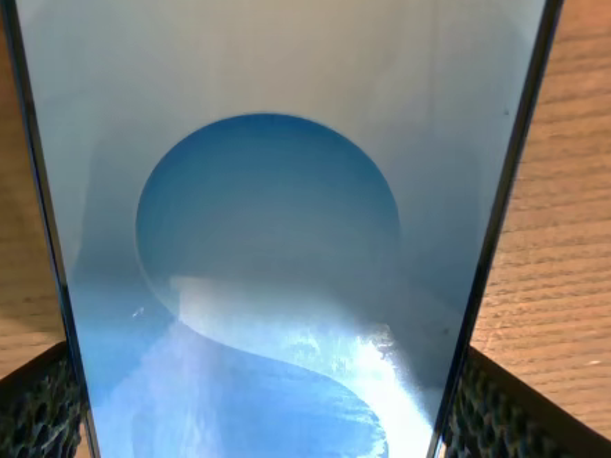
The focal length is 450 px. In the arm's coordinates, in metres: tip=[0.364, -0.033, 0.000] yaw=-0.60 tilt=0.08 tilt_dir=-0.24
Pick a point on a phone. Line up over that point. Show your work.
Phone: at (279, 104)
Going straight down, the gripper lands at: (264, 368)
Offset right in the picture ≈ 0.001 m
Offset up in the picture ≈ 0.057 m
Picture right, in the arm's axes = (cos(yaw), sin(yaw)) = (cos(-0.60), sin(-0.60)) = (0.825, -0.565)
Picture up, in the arm's axes = (-sin(yaw), cos(yaw)) = (0.565, 0.825)
Move = offset right × picture right + offset up × picture up = 0.001 × (0.825, -0.565) + 0.057 × (0.565, 0.825) = (0.033, 0.046) m
New position = tip + move = (0.364, -0.033) + (0.033, 0.046) = (0.397, 0.013) m
Distance to move = √(0.033² + 0.046²) = 0.057 m
Lined up before moving (within 0.02 m)? 0.057 ≥ 0.02, so no
